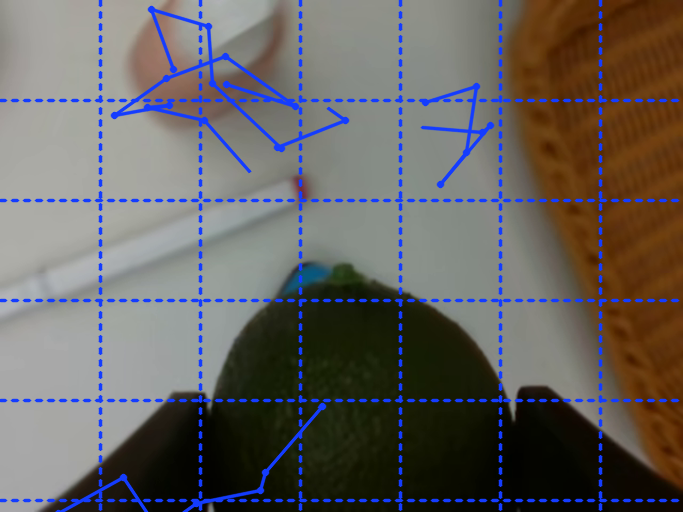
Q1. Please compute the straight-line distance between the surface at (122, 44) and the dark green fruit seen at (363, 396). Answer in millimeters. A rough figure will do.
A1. 234

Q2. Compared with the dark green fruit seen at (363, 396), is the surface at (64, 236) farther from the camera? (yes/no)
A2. Yes

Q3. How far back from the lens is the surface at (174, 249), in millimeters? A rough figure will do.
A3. 301

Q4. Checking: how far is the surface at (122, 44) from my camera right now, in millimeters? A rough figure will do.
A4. 279

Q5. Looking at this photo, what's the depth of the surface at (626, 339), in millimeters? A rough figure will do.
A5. 332

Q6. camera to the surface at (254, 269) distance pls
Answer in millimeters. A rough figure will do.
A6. 314

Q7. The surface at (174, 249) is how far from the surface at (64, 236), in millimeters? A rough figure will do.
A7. 47

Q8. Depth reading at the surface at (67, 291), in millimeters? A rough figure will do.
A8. 292

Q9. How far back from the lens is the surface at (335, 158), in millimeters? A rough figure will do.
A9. 316

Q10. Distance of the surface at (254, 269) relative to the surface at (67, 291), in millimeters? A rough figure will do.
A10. 84

